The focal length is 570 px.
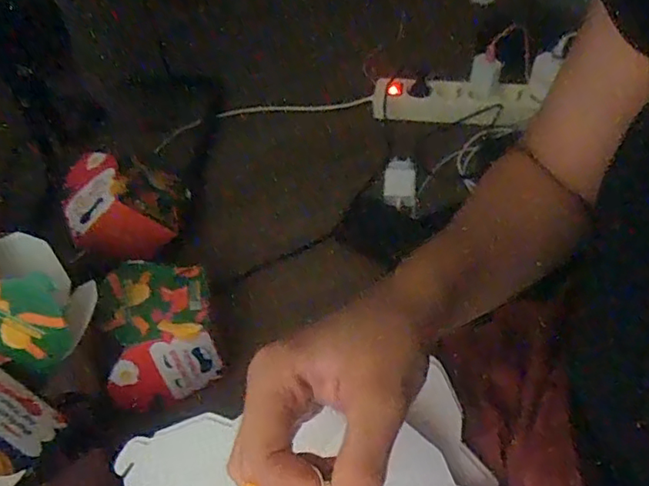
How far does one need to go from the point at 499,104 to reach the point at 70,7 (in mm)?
578

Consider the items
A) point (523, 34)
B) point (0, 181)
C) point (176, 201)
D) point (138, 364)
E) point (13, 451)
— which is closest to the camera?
point (13, 451)

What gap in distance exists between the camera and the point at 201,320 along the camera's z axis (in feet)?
1.891

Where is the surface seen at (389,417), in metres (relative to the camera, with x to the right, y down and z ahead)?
(0.025, 0.067, 0.217)

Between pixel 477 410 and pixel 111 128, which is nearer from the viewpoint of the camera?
pixel 477 410

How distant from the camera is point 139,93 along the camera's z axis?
913mm

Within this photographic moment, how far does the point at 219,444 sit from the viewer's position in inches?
16.81

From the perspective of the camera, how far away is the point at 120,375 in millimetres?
569

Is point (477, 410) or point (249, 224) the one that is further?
point (249, 224)

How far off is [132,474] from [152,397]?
0.180m

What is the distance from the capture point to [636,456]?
12.23 inches

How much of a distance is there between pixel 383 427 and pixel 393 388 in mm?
16

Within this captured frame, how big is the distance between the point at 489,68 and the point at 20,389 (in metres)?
0.703

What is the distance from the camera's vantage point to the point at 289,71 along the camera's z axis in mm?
882

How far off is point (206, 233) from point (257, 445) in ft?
1.855

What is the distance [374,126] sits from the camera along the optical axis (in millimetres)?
882

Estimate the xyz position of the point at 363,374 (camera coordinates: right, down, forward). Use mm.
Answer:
(15, 51, 222)

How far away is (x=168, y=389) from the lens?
60.1cm

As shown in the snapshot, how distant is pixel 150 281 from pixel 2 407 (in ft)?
0.638

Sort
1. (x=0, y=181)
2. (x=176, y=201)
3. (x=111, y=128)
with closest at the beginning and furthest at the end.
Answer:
1. (x=176, y=201)
2. (x=111, y=128)
3. (x=0, y=181)

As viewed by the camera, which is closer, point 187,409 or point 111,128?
point 187,409

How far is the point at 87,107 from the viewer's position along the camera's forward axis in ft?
3.167

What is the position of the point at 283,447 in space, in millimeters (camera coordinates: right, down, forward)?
(-15, 76, 212)
